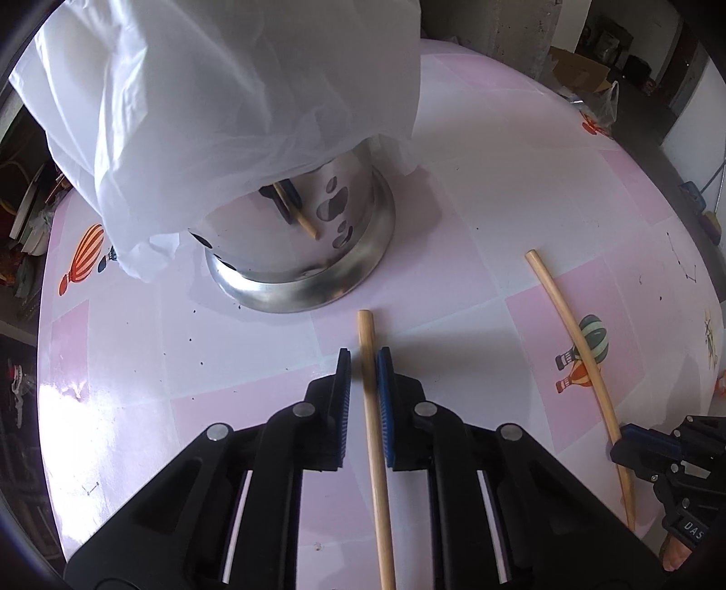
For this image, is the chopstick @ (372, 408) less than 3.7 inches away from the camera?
No.
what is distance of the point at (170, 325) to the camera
5.5 inches.
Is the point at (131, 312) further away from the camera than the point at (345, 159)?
Yes.
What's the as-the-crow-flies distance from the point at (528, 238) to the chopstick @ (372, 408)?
5.3 inches.
